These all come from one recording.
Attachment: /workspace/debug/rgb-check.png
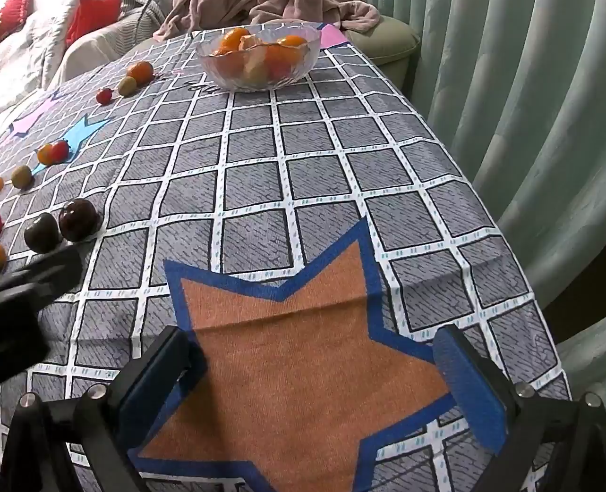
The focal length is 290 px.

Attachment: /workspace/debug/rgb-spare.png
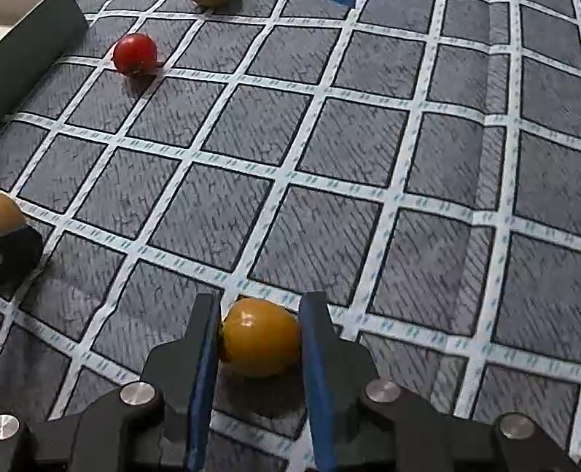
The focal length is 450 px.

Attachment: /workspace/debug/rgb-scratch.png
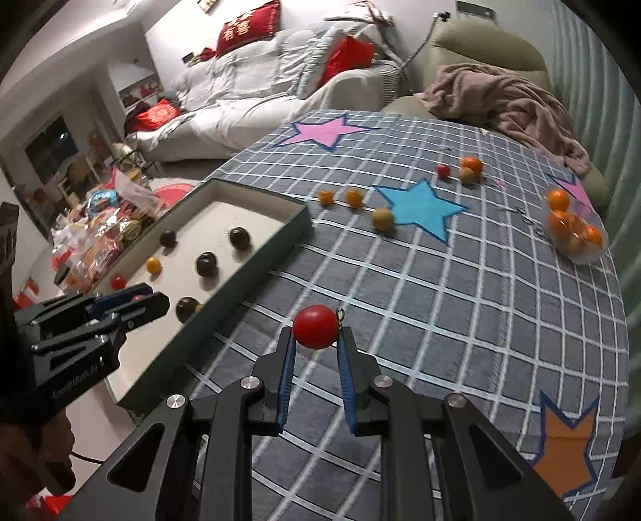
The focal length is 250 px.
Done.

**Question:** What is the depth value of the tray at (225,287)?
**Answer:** around 8.3 in

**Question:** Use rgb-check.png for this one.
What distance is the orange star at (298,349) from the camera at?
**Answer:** around 4.3 in

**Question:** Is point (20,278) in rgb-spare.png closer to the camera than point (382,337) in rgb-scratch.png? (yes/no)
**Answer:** yes

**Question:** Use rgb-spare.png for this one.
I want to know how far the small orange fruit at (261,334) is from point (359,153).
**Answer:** around 3.1 in

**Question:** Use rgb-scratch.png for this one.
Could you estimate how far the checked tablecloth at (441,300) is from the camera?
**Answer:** around 8.0 in

